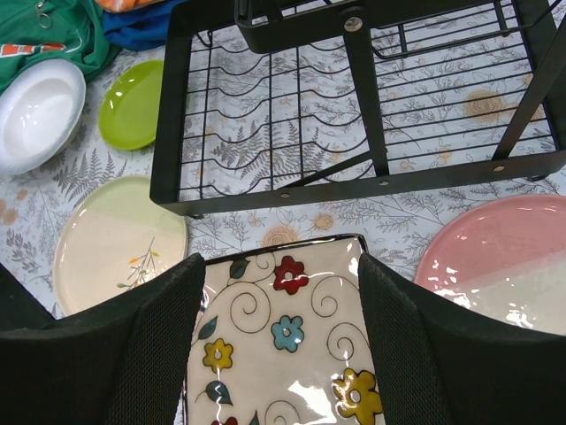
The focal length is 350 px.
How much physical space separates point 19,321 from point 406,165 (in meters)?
0.553

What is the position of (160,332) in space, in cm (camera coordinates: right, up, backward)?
(-3.4, -3.2, -9.6)

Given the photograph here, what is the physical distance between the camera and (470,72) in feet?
1.242

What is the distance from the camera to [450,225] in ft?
1.087

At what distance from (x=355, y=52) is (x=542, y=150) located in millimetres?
264

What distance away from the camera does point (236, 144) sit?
439 mm

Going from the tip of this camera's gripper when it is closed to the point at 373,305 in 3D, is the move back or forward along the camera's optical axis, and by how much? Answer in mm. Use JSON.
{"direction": "back", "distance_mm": 29}

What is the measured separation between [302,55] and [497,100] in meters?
0.232

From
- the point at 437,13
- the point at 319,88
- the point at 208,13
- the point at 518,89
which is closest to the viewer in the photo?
the point at 437,13

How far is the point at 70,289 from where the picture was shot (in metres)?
0.462

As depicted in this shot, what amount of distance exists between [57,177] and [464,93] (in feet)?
1.922

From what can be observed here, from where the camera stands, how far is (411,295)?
0.095 metres

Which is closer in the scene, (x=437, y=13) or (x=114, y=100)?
(x=437, y=13)

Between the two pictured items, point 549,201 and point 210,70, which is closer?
point 549,201

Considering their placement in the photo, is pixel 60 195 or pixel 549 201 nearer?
pixel 549 201

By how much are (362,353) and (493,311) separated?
0.122 m

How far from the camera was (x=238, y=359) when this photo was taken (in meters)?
0.360

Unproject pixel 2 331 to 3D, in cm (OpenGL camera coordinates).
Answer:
(-39.8, -16.3, -48.6)

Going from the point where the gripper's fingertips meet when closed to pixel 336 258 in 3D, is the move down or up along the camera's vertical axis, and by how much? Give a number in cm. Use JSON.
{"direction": "down", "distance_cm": 2.3}

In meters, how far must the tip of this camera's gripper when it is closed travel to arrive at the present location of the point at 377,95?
0.120

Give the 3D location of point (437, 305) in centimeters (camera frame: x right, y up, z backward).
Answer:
(3.9, -2.3, -8.8)

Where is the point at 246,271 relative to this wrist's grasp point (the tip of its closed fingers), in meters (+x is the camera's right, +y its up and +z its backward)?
(-0.039, -0.041, -0.232)

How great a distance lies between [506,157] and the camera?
281mm

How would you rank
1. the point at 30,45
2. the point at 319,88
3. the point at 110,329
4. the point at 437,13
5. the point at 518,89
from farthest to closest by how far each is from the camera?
the point at 30,45 → the point at 319,88 → the point at 518,89 → the point at 437,13 → the point at 110,329

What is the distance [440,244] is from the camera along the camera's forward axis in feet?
1.084

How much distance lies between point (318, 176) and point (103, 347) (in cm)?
27.3

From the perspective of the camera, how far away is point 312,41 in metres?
0.167
